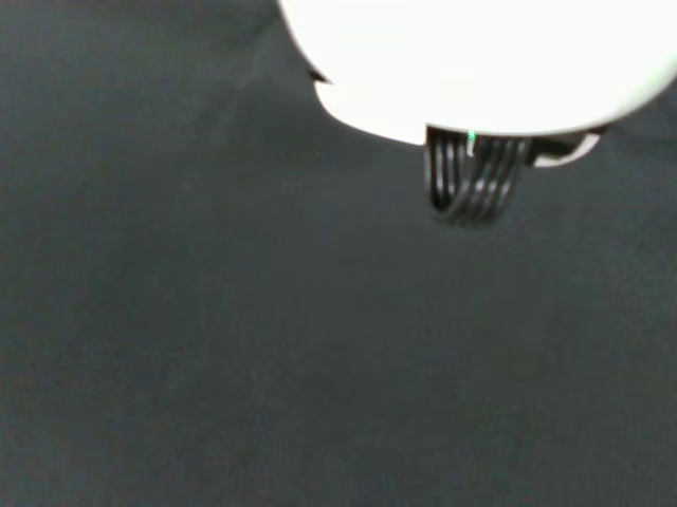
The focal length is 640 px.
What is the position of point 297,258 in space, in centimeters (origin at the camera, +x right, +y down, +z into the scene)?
(-2.6, 0.2, 38.5)

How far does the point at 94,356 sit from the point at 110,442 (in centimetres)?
5.0

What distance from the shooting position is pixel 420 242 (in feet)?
1.244

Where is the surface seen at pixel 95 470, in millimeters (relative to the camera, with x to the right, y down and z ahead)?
(-128, 113, 340)

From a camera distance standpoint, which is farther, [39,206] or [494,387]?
[39,206]

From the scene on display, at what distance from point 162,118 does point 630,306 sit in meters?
0.314

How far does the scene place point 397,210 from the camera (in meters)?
0.389

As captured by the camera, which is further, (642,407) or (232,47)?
(232,47)

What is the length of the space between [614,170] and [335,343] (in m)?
0.189

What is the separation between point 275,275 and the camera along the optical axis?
0.382 meters

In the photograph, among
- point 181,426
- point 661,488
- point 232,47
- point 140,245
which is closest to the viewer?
point 661,488

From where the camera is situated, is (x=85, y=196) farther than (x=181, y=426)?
Yes

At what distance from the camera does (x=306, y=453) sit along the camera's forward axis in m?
0.333

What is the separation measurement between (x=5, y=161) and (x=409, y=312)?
28.8cm

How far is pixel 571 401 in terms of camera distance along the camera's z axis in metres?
0.328

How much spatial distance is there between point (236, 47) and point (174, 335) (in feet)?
0.696

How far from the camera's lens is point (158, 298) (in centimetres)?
38.2

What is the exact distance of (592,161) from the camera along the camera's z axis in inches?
15.07

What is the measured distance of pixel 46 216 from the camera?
0.413 metres

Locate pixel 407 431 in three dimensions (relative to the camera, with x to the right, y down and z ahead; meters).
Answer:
(0.034, 0.091, 0.332)

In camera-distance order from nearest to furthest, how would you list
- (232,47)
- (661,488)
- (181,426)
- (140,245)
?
1. (661,488)
2. (181,426)
3. (140,245)
4. (232,47)

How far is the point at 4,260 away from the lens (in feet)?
1.317

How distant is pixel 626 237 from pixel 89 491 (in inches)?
12.44
